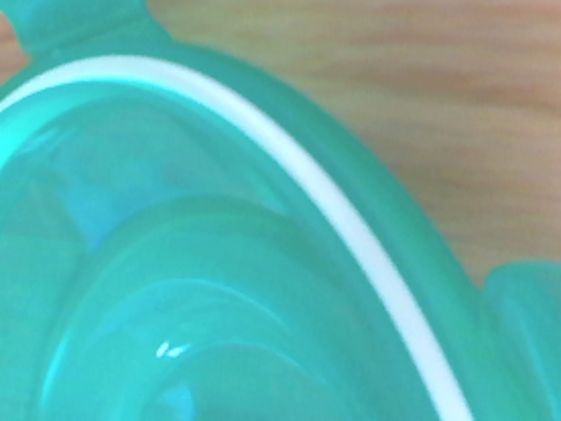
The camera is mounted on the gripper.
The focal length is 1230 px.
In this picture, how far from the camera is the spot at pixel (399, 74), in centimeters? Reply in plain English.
In camera coordinates, the spot at pixel (399, 74) has a depth of 16.9 centimeters.
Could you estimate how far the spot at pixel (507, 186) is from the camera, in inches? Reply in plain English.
The spot at pixel (507, 186) lies at roughly 6.5 inches from the camera.
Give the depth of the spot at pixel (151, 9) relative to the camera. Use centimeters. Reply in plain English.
The distance from the camera to the spot at pixel (151, 9) is 19.2 centimeters.
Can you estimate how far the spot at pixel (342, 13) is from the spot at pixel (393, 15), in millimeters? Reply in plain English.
distance from the spot at pixel (393, 15) to the spot at pixel (342, 13) is roughly 8 millimeters
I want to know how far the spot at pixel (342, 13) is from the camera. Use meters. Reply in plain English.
In this image, the depth of the spot at pixel (342, 13) is roughly 0.172 meters.
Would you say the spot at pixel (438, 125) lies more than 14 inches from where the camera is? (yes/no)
No.
